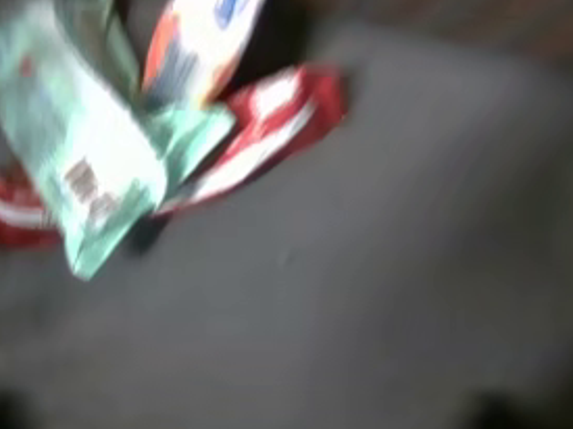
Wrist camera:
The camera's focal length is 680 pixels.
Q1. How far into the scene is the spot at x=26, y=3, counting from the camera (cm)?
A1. 29.0 centimetres

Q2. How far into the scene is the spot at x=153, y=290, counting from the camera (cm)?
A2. 31.3 centimetres

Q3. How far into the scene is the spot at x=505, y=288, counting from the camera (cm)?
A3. 34.5 centimetres

